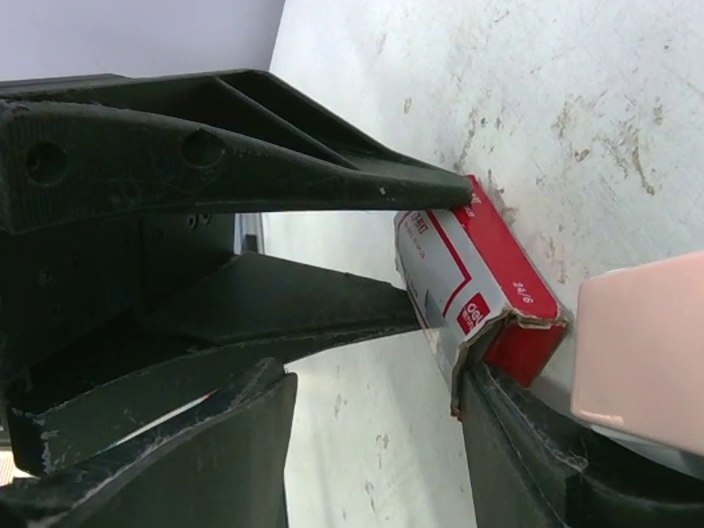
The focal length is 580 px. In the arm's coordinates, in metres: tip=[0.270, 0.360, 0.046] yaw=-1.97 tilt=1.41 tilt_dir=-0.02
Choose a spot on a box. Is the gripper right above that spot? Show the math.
Box: pixel (487, 306)
Spot straight below the gripper: (374, 372)
Gap right in the image ≈ 0.022 m
Gap up in the image ≈ 0.014 m
Image right, in the arm's axes = (cos(yaw), sin(yaw)) = (cos(-1.97), sin(-1.97)) = (-0.389, -0.921)
Image up, in the arm's axes = (-sin(yaw), cos(yaw)) = (0.921, -0.389)
Move = gap right × image right + gap up × image up = 0.022 × (-0.389, -0.921) + 0.014 × (0.921, -0.389) = (0.004, -0.026) m
Goal = tip + move = (0.270, 0.360) + (0.004, -0.026) = (0.274, 0.334) m
Length of the move = √(0.004² + (-0.026)²) = 0.026 m
Lined up (within 0.02 m)? 0.026 ≥ 0.02, so no
